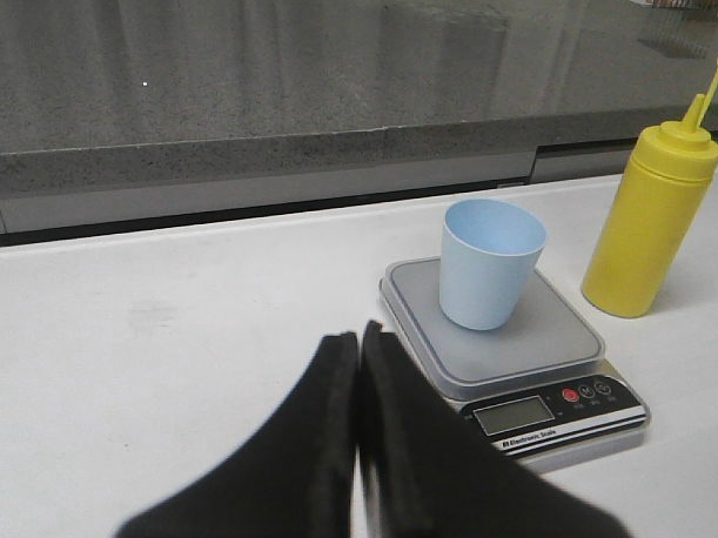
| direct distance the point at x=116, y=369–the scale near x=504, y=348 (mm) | 292 |
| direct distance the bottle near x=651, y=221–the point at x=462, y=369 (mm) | 199 |
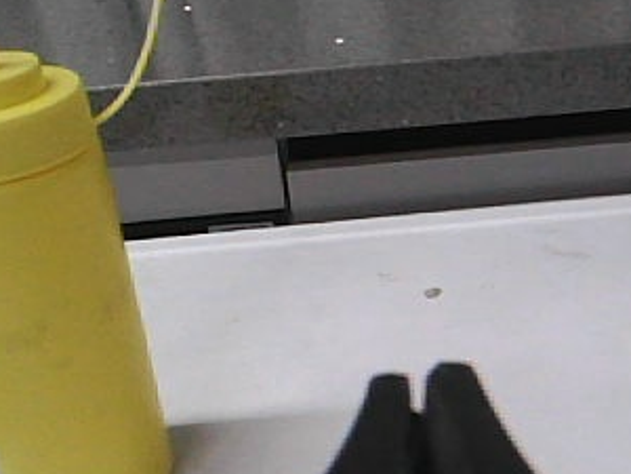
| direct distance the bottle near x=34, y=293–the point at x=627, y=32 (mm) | 361 |
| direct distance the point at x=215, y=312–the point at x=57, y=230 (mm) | 198 |
